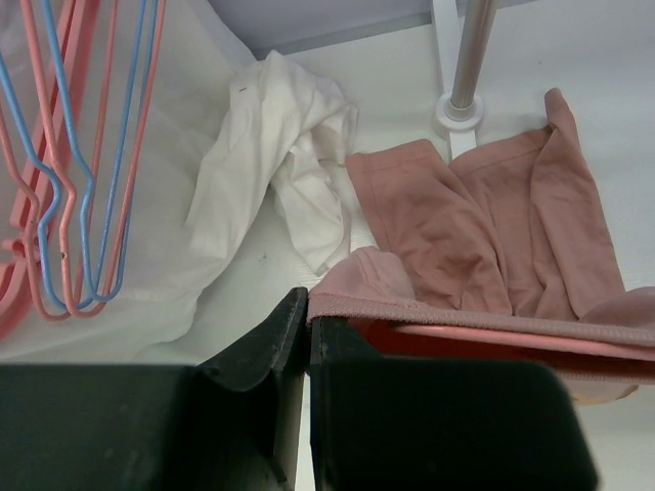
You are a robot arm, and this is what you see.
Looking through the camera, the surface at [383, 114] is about 0.51m away.
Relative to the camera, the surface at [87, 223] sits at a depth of 0.22m.
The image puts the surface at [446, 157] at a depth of 0.48m.
